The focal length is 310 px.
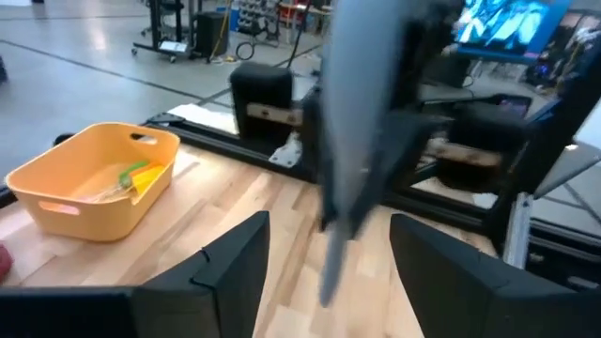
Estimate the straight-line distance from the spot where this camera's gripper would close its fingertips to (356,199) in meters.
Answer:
0.04

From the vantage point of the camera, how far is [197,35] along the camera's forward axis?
12.421ft

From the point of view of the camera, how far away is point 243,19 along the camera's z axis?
4819 millimetres

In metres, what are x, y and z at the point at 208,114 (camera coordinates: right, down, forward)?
(-0.242, -0.147, 0.770)

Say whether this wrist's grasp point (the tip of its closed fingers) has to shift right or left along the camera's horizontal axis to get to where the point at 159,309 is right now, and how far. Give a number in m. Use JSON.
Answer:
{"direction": "left", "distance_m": 0.029}

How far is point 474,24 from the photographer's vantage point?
828 millimetres

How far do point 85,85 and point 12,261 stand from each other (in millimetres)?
3012

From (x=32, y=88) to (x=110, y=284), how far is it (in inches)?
119.84

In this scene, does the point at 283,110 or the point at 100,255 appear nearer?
the point at 283,110

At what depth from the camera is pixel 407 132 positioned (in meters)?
0.17

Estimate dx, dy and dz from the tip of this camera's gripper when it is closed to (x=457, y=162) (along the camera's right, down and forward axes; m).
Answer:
(0.092, -0.025, 0.091)

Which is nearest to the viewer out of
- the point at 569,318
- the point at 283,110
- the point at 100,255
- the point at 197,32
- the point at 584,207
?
the point at 569,318

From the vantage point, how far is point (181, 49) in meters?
3.73

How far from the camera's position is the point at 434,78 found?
3.227 ft

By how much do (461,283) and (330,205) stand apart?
90 millimetres

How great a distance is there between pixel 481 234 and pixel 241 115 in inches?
21.27

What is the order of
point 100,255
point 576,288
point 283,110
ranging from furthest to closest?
point 576,288, point 100,255, point 283,110

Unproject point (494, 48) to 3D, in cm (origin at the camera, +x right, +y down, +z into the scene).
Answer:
(59.1, -38.2, 92.9)

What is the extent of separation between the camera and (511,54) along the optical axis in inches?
38.85

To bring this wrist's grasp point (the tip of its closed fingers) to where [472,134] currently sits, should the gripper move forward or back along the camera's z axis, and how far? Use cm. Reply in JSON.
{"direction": "forward", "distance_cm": 7.1}

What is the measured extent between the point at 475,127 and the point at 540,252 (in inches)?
21.09

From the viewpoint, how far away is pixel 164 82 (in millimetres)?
3136

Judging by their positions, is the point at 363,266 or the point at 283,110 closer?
the point at 283,110

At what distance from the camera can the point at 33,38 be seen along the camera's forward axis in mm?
3508

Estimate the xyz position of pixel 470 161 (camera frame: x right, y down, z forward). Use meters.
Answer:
(0.107, -0.006, 0.192)

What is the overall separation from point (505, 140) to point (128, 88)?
3286 mm

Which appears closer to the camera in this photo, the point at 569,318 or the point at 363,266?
the point at 569,318
